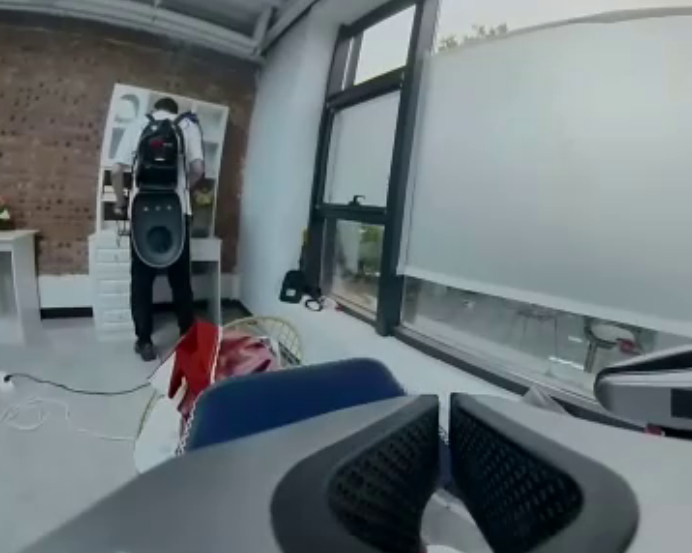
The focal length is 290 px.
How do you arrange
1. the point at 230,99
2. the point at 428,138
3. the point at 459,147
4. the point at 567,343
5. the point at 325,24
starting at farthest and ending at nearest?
the point at 230,99, the point at 325,24, the point at 428,138, the point at 459,147, the point at 567,343

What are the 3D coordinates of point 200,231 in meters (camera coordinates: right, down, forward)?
(-1.412, -0.408, 2.850)

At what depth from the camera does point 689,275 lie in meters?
0.566

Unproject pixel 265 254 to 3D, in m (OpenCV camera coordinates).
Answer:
(-0.679, -0.181, 2.567)

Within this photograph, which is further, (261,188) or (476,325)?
(261,188)

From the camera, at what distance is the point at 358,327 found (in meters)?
1.892

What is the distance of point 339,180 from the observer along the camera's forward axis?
2255 mm

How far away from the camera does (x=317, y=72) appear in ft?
7.265

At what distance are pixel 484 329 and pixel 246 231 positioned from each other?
2.500m

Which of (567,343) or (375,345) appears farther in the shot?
(375,345)

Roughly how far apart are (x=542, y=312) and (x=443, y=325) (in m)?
0.601

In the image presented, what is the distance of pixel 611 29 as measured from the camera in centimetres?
63.9

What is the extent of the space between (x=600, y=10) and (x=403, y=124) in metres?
1.202

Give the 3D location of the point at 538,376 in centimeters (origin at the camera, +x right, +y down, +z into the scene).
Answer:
(84.8, 48.8, 112.3)

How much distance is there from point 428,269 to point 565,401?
37.93 inches

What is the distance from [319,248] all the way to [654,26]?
2576 millimetres

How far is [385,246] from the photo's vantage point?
1.701 m

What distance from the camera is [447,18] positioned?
138.7 cm

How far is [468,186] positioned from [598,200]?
64.1cm

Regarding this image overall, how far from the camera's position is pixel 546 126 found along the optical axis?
972 mm

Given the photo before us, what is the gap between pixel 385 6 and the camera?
1768 mm

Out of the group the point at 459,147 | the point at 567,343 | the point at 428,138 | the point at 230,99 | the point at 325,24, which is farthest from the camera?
the point at 230,99

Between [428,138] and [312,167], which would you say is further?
[312,167]
